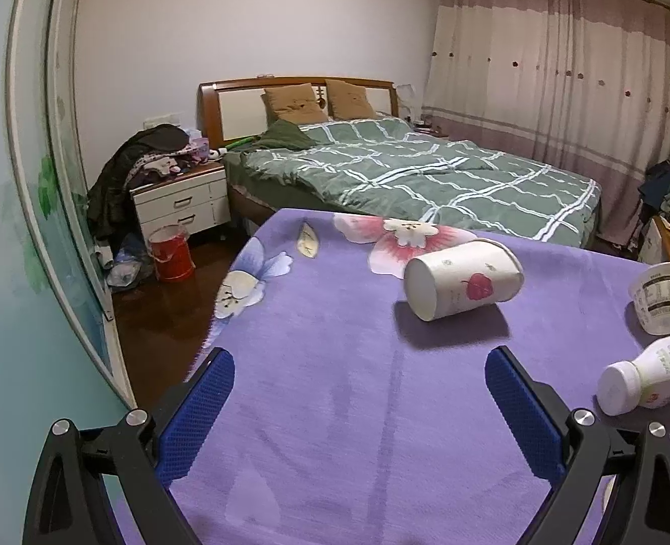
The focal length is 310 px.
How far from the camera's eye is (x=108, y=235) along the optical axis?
138.9 cm

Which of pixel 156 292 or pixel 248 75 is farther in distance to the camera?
pixel 248 75

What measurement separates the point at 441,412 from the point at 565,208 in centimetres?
122.1

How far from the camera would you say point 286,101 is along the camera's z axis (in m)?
1.943

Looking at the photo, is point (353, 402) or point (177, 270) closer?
point (353, 402)

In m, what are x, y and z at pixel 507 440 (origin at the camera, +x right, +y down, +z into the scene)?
(0.106, 0.106, 0.151)

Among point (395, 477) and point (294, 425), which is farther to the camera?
point (294, 425)

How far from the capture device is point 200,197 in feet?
5.449

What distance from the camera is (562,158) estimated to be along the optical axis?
215.9cm

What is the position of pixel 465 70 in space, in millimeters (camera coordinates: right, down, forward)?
(1335, -2125, 2544)

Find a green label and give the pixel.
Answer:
(656, 370)

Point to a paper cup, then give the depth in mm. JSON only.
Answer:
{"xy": [462, 280], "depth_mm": 222}

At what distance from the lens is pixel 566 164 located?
7.039 feet

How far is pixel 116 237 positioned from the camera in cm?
145.4

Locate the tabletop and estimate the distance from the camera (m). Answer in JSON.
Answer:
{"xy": [358, 439], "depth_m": 0.163}

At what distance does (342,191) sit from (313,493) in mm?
1022

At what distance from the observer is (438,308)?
225 millimetres

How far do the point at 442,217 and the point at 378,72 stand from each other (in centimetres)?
243.1

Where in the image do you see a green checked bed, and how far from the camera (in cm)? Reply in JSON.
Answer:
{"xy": [409, 176], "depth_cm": 117.4}

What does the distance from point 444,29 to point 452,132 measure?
1.254m

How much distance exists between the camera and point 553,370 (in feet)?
0.630

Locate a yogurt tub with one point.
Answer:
(662, 298)
